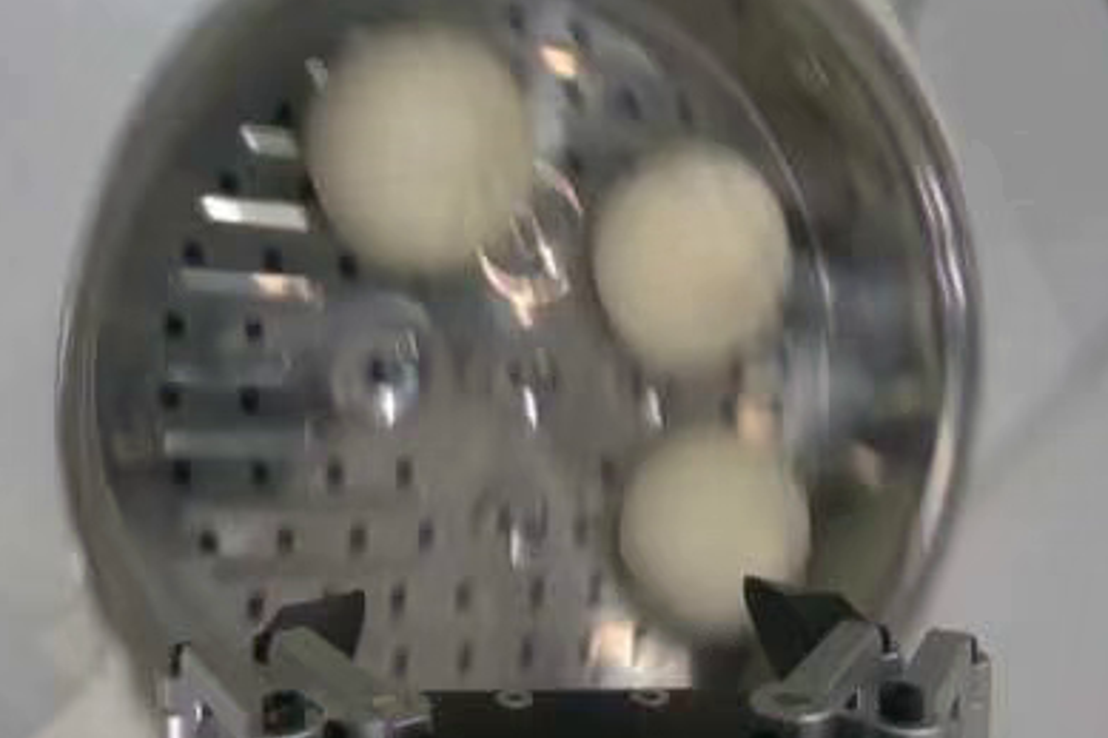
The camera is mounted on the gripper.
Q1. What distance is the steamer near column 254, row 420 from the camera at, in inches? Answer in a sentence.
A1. The steamer near column 254, row 420 appears at a camera distance of 12.1 in.

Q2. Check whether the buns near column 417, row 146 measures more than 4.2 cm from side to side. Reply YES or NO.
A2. YES

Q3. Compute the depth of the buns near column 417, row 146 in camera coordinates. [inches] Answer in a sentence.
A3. The distance between the lens and the buns near column 417, row 146 is 10.9 in.

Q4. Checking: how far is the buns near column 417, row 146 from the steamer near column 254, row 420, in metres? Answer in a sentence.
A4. The distance of the buns near column 417, row 146 from the steamer near column 254, row 420 is about 0.104 m.

